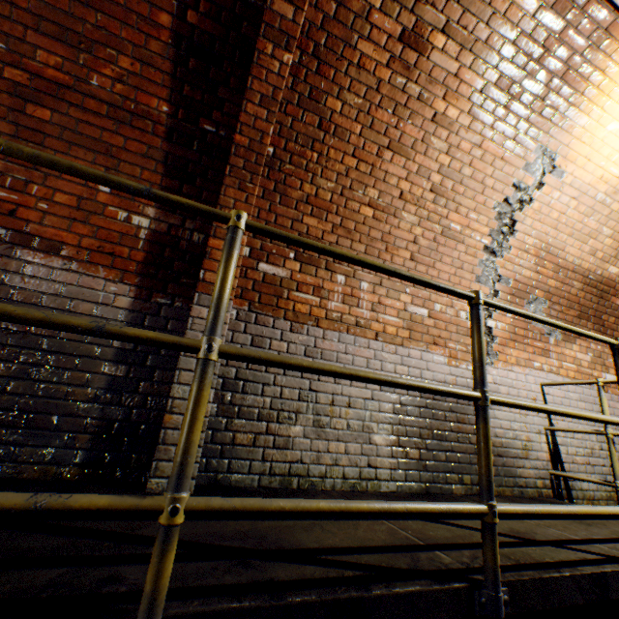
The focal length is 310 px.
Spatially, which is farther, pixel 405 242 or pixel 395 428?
pixel 405 242

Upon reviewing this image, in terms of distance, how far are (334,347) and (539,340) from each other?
2890 mm

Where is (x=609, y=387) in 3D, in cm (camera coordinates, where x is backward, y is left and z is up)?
(-427, -414, -107)

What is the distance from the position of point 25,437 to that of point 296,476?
5.79 ft

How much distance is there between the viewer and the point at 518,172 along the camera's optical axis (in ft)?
11.1

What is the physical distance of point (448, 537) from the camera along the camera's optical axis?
5.58 ft

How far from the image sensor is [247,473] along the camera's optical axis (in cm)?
227

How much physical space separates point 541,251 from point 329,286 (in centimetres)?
293

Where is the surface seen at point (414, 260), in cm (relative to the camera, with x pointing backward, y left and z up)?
(-330, -112, 52)

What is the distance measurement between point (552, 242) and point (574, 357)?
5.15 ft

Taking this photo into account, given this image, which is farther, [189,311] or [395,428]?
[395,428]

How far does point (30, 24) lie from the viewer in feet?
6.93

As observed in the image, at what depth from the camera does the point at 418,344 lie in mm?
3160

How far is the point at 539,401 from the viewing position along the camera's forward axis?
12.0 feet

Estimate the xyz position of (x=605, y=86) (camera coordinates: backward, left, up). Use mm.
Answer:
(-2908, -2786, 2095)

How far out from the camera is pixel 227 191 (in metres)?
2.43

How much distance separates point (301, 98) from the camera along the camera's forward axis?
2.66 meters

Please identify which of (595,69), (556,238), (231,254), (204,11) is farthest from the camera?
(556,238)

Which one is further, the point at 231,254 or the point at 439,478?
the point at 439,478

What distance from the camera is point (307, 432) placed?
2.51m

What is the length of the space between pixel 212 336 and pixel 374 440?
219cm

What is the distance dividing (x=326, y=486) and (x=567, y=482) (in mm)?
3040

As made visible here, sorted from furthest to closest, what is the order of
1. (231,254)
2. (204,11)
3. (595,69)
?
(595,69) → (204,11) → (231,254)
